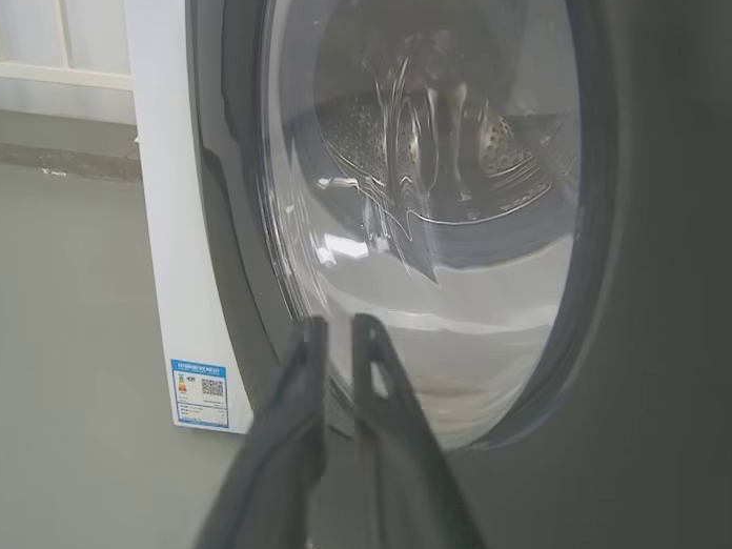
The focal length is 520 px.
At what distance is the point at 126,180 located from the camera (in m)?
1.23

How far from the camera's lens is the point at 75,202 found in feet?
3.66

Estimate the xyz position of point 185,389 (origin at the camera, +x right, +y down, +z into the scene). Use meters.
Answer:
(-0.210, 0.134, 0.616)

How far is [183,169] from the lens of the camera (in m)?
0.46

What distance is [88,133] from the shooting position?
4.068ft

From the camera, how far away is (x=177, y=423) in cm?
65.2

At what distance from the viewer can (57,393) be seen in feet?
2.25

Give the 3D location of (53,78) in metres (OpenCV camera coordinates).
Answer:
(-0.719, -0.449, 1.148)

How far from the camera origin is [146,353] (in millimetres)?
768

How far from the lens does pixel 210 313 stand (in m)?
0.55

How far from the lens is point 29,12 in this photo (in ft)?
3.51
